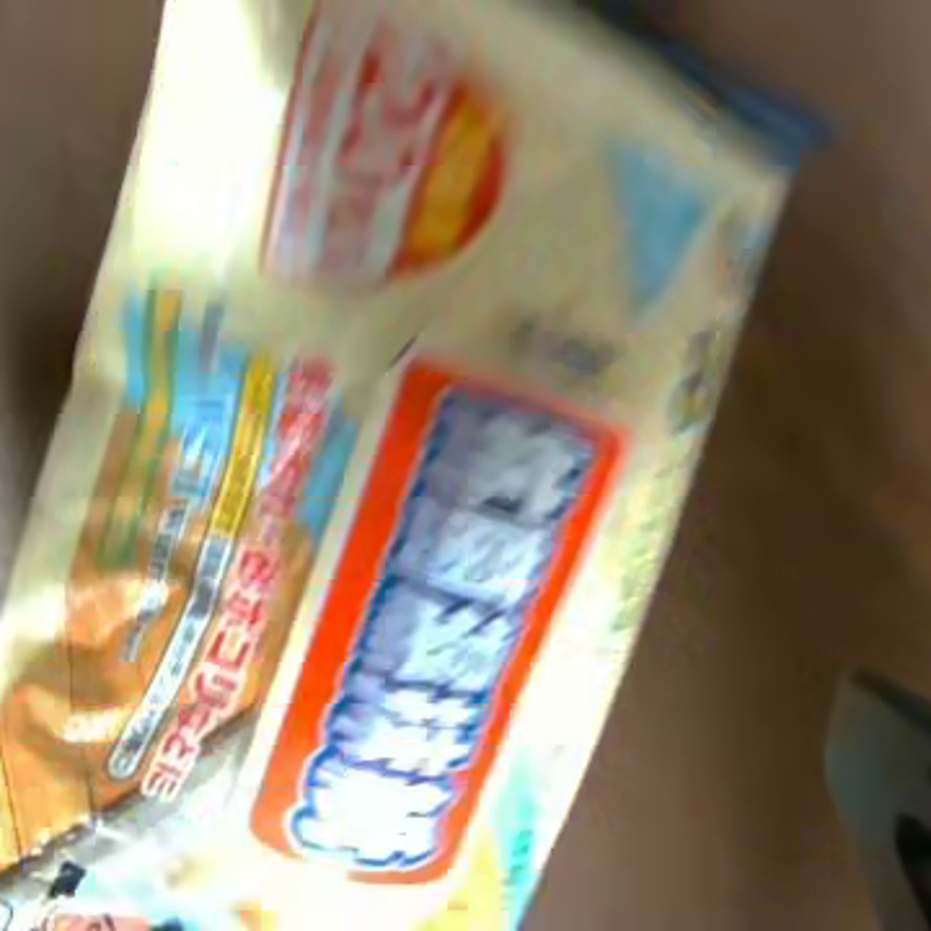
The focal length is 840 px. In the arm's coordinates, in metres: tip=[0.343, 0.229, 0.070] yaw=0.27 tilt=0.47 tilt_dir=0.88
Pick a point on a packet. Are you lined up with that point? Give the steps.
Packet: at (389, 254)
Going straight down, the gripper lands at: (267, 627)
Gap right in the image: about 0.019 m
Gap up in the image: about 0.061 m
Image right, in the arm's axes = (cos(yaw), sin(yaw)) = (cos(0.27), sin(0.27)) = (0.964, 0.267)
Image up, in the arm's axes = (-sin(yaw), cos(yaw)) = (-0.267, 0.964)
Move = gap right * image right + gap up * image up = 0.019 * (0.964, 0.267) + 0.061 * (-0.267, 0.964) = (0.002, 0.064) m
Goal = tip + move = (0.343, 0.229) + (0.002, 0.064) = (0.345, 0.293) m
Length of the move = sqrt(0.002^2 + 0.064^2) = 0.064 m
Lined up (within 0.02 m)? 0.064 >= 0.02, so no
